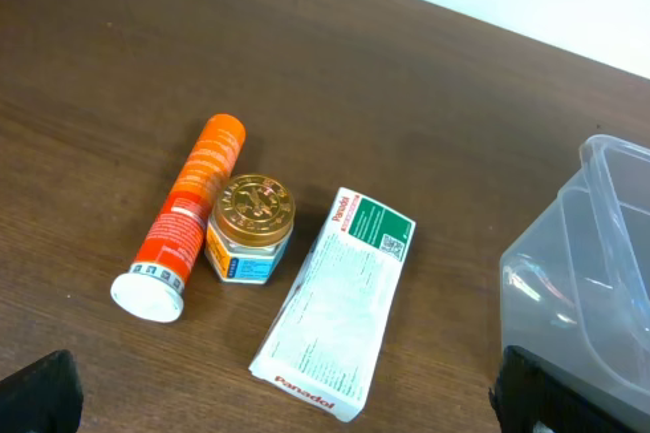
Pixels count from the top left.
From the image, estimate how long the gold-capped jar really is.
1. 0.022 meters 2. 0.035 meters 3. 0.057 meters
3.
How wide must the gripper open to fit around the gold-capped jar?
1. 0.040 meters 2. 0.019 meters 3. 0.009 meters
1.
